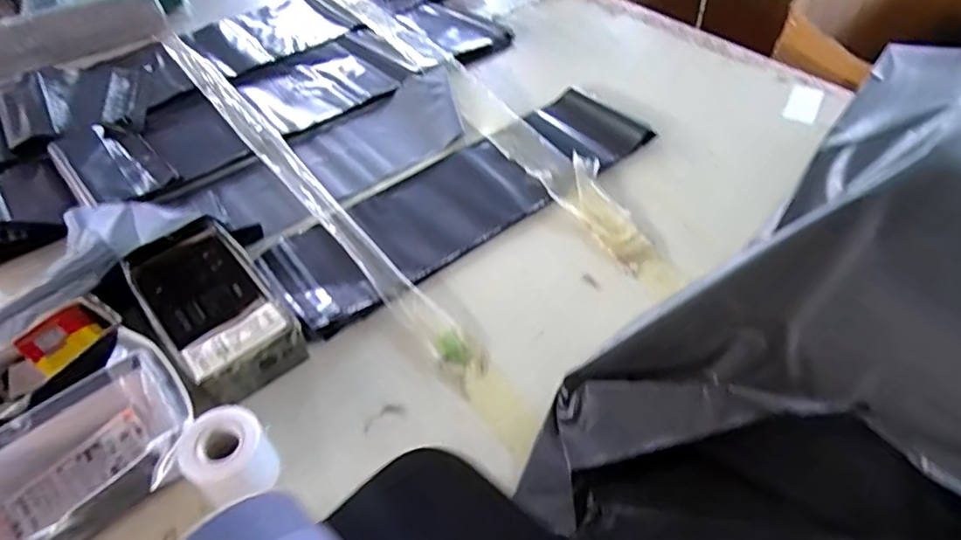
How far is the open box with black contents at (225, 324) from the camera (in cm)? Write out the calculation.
Opposite edges: (169, 235), (262, 388)
Real span ≈ 18.8 cm
Span in the image = √((262 - 169)² + (388 - 235)²) = 179 px
Focal length ≈ 600 px
Depth = focal length · real span / span in the image = 600 · 18.8 / 179 = 63.0 cm
